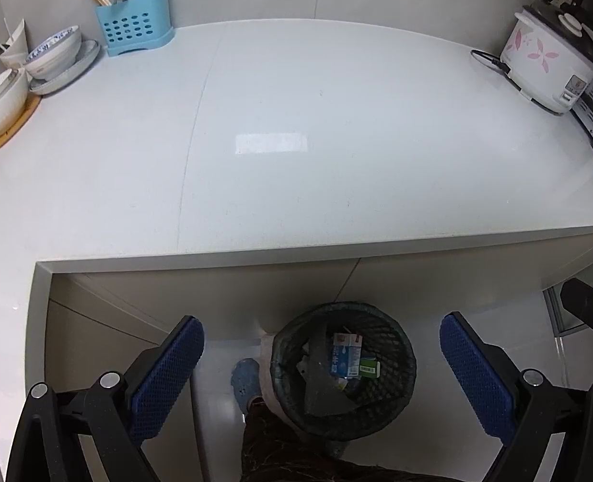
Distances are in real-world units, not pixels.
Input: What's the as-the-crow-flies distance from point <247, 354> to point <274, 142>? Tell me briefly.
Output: Roughly 84.0 cm in a straight line.
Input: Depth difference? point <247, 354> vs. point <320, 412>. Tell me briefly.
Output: 44.0 cm, approximately.
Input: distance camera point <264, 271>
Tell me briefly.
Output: The camera is 38.4 cm from point <264, 271>.
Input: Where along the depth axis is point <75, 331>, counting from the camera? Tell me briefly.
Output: It's about 35.1 cm away.
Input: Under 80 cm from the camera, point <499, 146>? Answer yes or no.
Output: Yes.
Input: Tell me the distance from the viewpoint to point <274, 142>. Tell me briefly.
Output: 33.8 cm, roughly.
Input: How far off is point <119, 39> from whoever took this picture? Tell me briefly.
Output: 42.3 cm.
